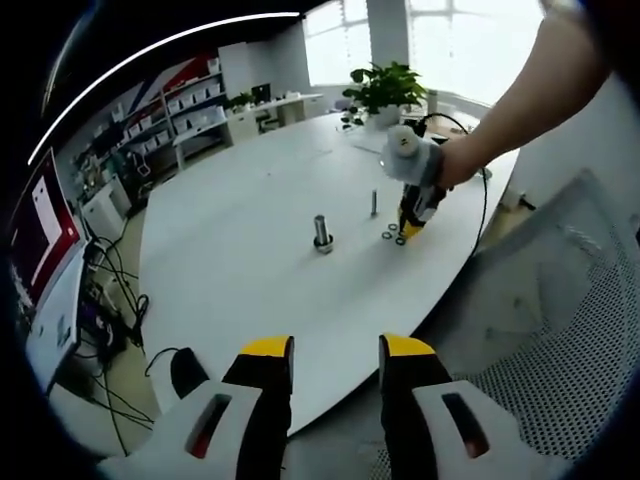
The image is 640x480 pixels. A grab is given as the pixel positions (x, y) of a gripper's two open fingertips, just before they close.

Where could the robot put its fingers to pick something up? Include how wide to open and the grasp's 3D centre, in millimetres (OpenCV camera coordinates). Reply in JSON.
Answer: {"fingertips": [[311, 234], [332, 231]], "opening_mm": 36, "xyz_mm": [-19, -17, 356]}

